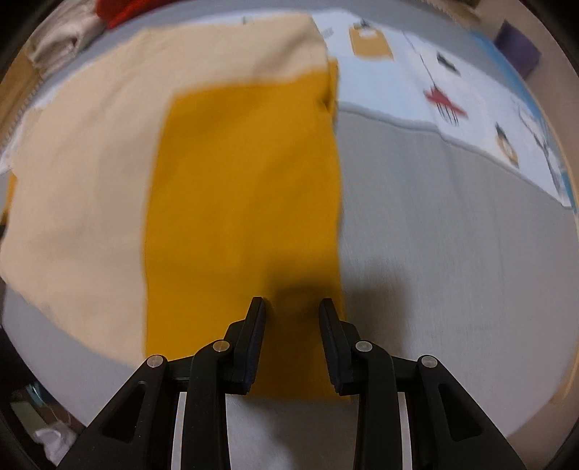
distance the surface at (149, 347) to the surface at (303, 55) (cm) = 29.9
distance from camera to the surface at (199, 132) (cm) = 15.1
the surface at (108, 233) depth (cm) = 14.5
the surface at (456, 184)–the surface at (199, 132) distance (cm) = 23.6
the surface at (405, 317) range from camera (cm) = 14.3
